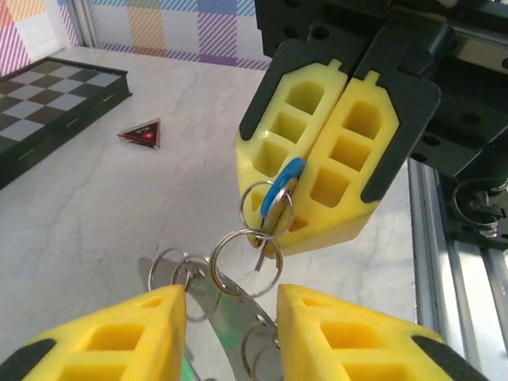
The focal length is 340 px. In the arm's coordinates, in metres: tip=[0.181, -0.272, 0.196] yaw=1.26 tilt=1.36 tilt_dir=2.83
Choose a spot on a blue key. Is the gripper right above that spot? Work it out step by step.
Blue key: at (282, 183)
Going straight down, the gripper lands: below the picture
Gap right in the picture ≈ 0.016 m
Gap up in the picture ≈ 0.030 m
Picture right, in the arm's axes = (cos(yaw), sin(yaw)) = (cos(1.26), sin(1.26)) = (0.306, 0.952)
Picture up, in the arm's axes = (-sin(yaw), cos(yaw)) = (-0.952, 0.306)
Move = gap right × picture right + gap up × picture up = 0.016 × (0.306, 0.952) + 0.030 × (-0.952, 0.306) = (-0.024, 0.024) m
New position = tip + move = (0.181, -0.272) + (-0.024, 0.024) = (0.157, -0.248) m
Distance to move = √((-0.024)² + 0.024²) = 0.034 m
Lined up (within 0.02 m)? 0.034 ≥ 0.02, so no
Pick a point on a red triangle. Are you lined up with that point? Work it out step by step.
Red triangle: at (142, 132)
Going straight down, the gripper lands: below the picture
Gap right in the picture ≈ -0.124 m
Gap up in the picture ≈ 0.360 m
Picture right, in the arm's axes = (cos(yaw), sin(yaw)) = (cos(1.26), sin(1.26)) = (0.306, 0.952)
Picture up, in the arm's axes = (-sin(yaw), cos(yaw)) = (-0.952, 0.306)
Move = gap right × picture right + gap up × picture up = -0.124 × (0.306, 0.952) + 0.360 × (-0.952, 0.306) = (-0.381, -0.008) m
New position = tip + move = (0.181, -0.272) + (-0.381, -0.008) = (-0.200, -0.280) m
Distance to move = √((-0.381)² + (-0.008)²) = 0.381 m
Lined up (within 0.02 m)? 0.381 ≥ 0.02, so no
